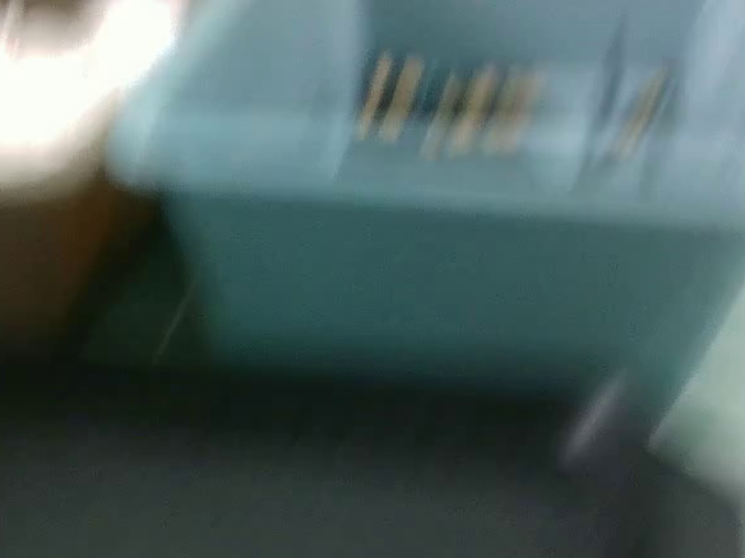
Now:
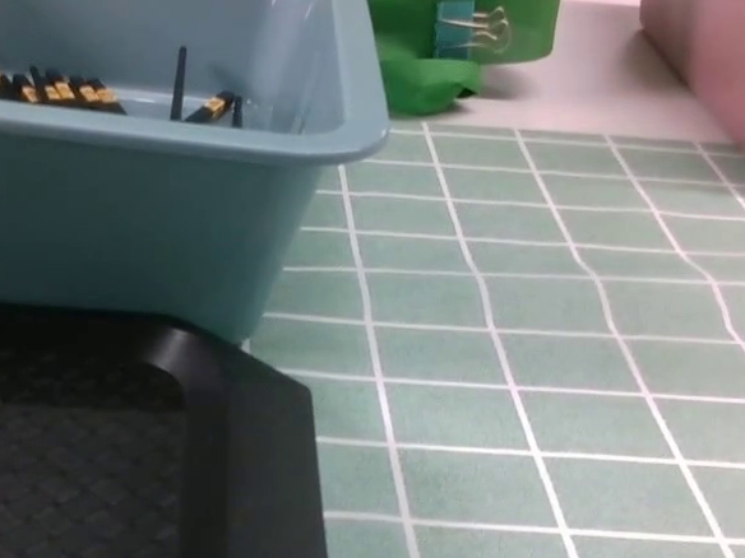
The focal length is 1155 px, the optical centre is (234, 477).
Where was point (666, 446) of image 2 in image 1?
out of view
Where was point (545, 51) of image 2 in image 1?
out of view
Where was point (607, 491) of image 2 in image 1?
out of view
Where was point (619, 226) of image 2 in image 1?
out of view
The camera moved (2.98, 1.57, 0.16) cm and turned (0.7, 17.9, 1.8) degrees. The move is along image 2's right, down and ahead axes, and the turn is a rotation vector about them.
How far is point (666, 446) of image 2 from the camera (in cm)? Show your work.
Same point in image 1: out of view, so can't triangulate
Depth ≈ 38.6 cm
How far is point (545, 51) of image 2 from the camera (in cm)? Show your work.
Same point in image 1: out of view, so can't triangulate
Depth ≈ 64.5 cm
